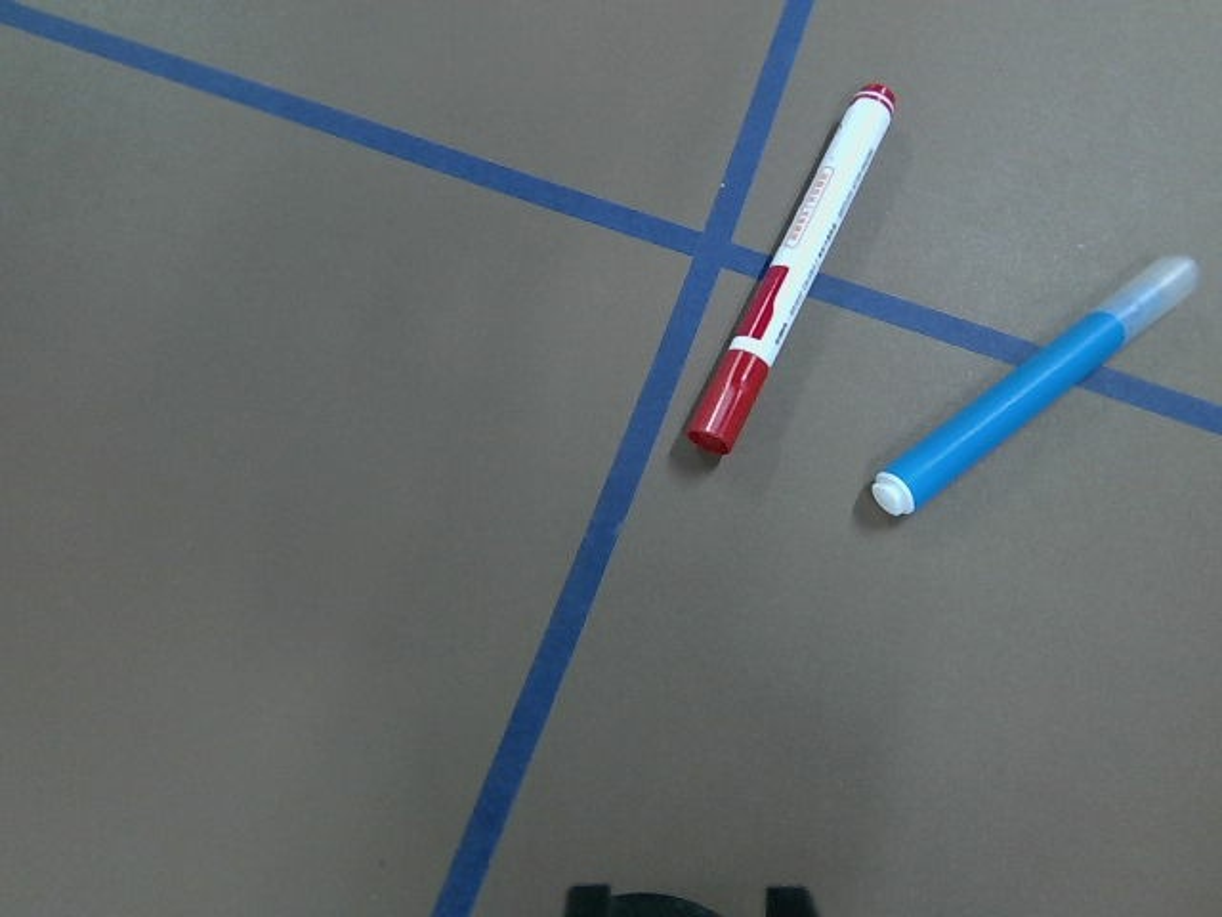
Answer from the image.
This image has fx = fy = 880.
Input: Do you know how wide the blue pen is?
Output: It's about 1.5 cm across.
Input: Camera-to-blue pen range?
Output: Around 26.6 cm.
